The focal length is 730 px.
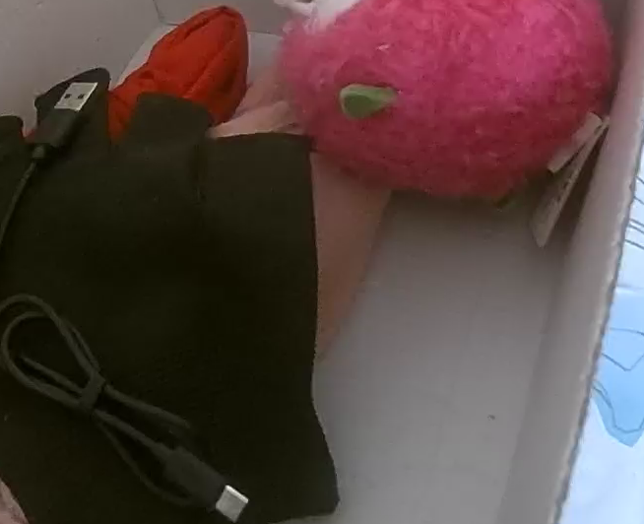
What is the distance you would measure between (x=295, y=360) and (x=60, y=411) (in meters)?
0.068

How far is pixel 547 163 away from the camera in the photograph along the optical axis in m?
0.208

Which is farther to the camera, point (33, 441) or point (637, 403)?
point (637, 403)

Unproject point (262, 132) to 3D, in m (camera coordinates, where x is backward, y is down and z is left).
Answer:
(-0.236, -0.042, 0.020)

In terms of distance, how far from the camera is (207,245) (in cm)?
20.8

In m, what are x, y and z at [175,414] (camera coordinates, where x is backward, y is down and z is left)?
(-0.191, 0.039, 0.040)

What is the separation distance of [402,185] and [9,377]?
12.6cm

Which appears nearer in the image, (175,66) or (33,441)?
(33,441)

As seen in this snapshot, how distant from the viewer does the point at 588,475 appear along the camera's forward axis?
0.206 meters

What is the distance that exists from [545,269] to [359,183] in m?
0.068

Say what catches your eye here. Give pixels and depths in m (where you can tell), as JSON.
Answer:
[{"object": "black glove", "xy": [163, 333], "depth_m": 0.199}, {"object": "pink plush toy", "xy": [448, 56], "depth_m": 0.183}, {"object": "side wall", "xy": [585, 301]}]

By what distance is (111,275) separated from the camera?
0.204 metres

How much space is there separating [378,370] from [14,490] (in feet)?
0.384

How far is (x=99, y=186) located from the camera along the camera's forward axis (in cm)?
21.5

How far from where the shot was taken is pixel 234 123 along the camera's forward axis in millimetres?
244

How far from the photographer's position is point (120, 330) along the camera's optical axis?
0.198 m

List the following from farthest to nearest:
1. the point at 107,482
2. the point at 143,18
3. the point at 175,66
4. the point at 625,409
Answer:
the point at 143,18 → the point at 175,66 → the point at 625,409 → the point at 107,482

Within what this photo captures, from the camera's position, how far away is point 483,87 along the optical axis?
0.611 feet
